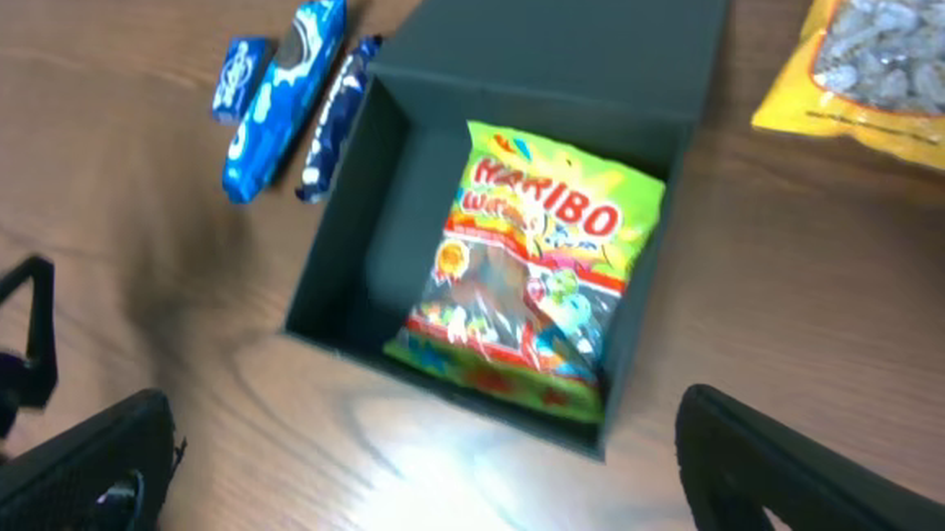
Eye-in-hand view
If the gripper pushed the dark lid sideways away from itself, which way would the dark lid slide, right or left, from the camera's view? right
Of the dark lid or the blue packet at (270,124), which would a right-moving sweep hit last? the dark lid
If the items were numbered upward starting from the bottom of the picture, which of the blue packet at (270,124) or the dark lid gets the larger number? the dark lid
To grab the yellow snack bag at (859,87), should the gripper move toward the right or left side of the image? right
Answer true or false: in the wrist camera view, the gripper is to the right of the blue packet at (270,124). true
